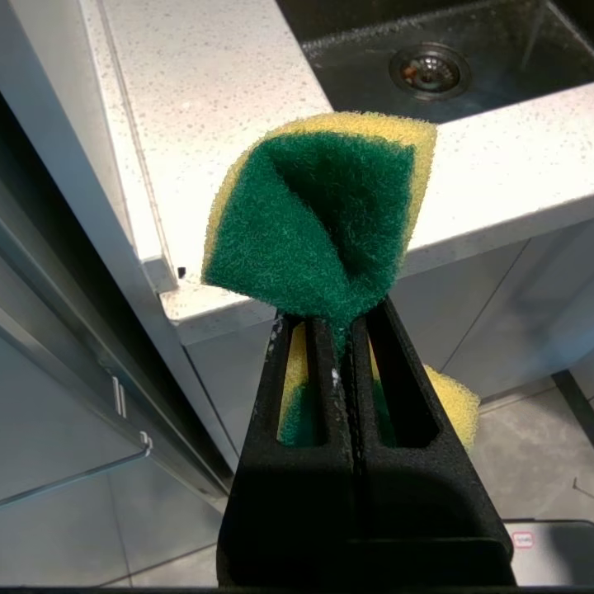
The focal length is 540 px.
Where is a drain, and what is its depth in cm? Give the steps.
Pixel: (429, 67)
Endpoints: (390, 70), (470, 70)
Size in the image = 470 − 390 = 80 px
Physical size ≈ 11.7 cm
Depth = focal length × physical size / size in the image = 540 × 11.7 / 80 = 79.0 cm
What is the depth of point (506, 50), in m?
0.797
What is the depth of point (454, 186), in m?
0.383
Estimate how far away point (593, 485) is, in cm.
111.8
